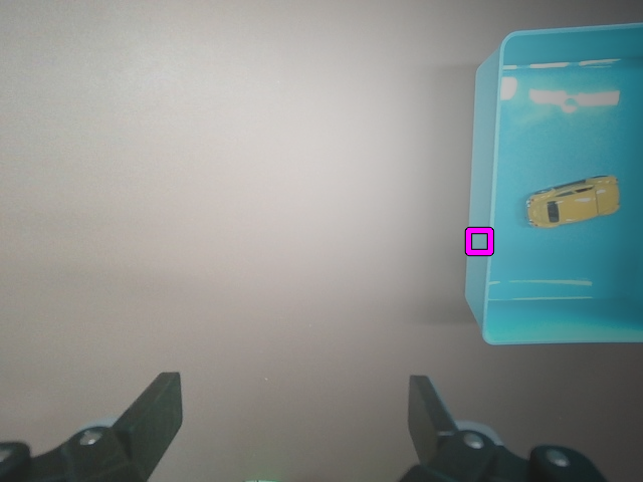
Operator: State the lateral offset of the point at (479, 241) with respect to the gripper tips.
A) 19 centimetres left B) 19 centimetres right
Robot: B
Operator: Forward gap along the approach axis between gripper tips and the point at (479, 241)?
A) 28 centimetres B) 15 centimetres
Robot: A
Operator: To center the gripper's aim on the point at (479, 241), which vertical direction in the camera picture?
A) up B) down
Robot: A
